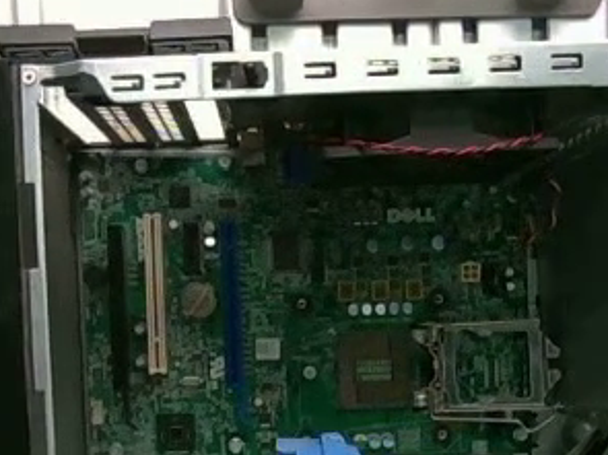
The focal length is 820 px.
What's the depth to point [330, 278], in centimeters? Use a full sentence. In camera coordinates, point [330, 278] has a depth of 44.5 cm.
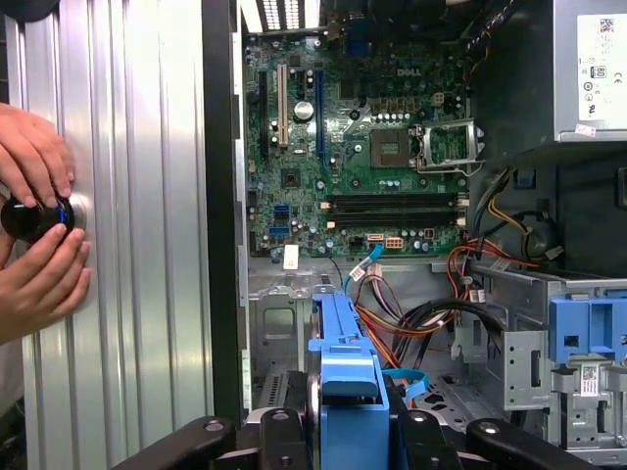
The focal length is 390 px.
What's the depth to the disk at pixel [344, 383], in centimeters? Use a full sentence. In camera coordinates, the disk at pixel [344, 383] has a depth of 11.5 cm.
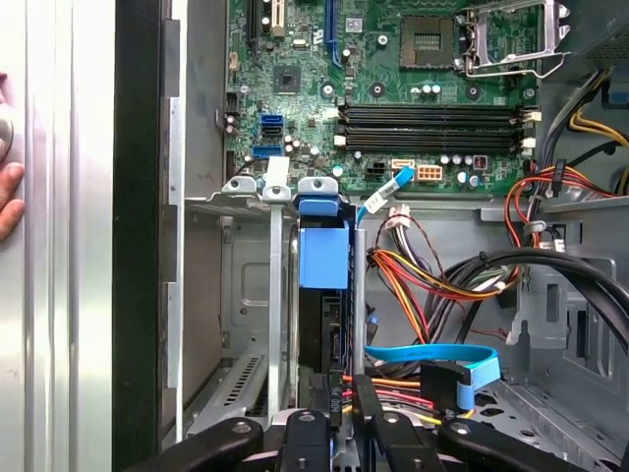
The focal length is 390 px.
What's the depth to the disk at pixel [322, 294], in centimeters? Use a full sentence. In camera coordinates, the disk at pixel [322, 294] has a depth of 17.3 cm.
